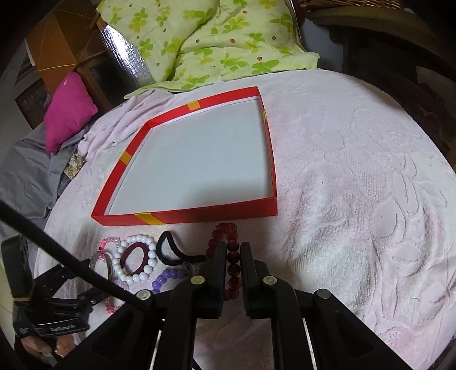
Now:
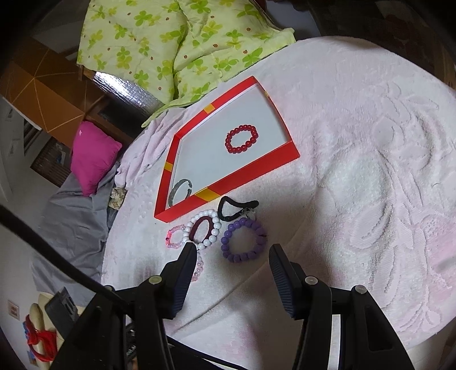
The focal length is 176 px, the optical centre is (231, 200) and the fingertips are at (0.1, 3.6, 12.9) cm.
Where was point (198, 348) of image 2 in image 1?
out of view
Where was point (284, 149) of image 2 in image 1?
[262, 203]
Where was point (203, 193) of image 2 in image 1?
[144, 216]
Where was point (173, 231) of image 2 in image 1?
[107, 241]
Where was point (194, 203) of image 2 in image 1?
[135, 220]
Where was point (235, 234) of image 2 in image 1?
[168, 284]
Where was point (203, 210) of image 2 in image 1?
[142, 233]
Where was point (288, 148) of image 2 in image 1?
[266, 203]
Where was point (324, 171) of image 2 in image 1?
[301, 250]
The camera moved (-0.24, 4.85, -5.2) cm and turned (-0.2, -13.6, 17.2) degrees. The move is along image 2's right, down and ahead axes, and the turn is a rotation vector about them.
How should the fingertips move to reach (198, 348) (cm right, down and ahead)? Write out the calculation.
Match in image 1: out of view, so can't triangulate
Depth: about 16.6 cm
Right of the camera: about -4.3 cm
Down from the camera: about 19.5 cm
Offset = (right, down, depth) - fingertips = (-4.3, 19.5, 16.6) - (0.1, 3.6, 12.9) = (-4.4, 15.9, 3.7) cm
Would closing now pinch that exact spot? no
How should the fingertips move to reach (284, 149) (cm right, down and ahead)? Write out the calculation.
Match in image 1: (262, 203)
Lens distortion: too large to triangulate
Depth: about 19.0 cm
Right of the camera: about 6.2 cm
Down from the camera: about -6.0 cm
Offset = (right, down, depth) - fingertips = (6.2, -6.0, 19.0) - (0.1, 3.6, 12.9) = (6.1, -9.6, 6.1) cm
Would closing now pinch that exact spot? no
